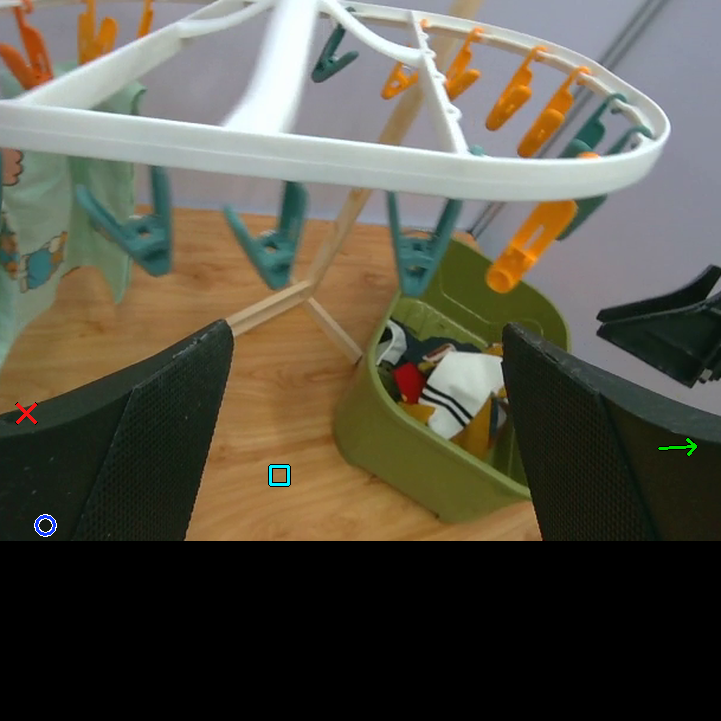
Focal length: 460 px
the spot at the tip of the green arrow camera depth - 6 centimetres
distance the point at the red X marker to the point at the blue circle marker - 2 centimetres
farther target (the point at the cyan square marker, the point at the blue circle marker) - The point at the cyan square marker
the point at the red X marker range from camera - 8 centimetres
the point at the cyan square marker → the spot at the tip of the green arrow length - 56 centimetres
